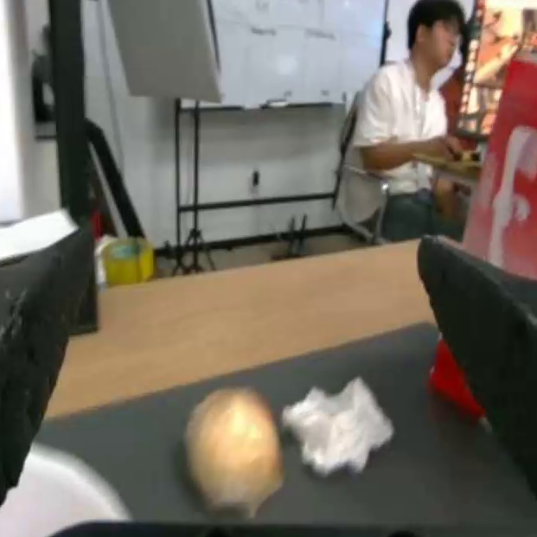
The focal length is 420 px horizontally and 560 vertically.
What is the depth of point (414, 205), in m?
1.904
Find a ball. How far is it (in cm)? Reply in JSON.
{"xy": [233, 450], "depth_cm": 33.8}
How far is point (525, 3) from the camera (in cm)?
133.4
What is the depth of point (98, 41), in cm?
247.5
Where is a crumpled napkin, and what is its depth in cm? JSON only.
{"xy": [336, 424], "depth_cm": 39.3}
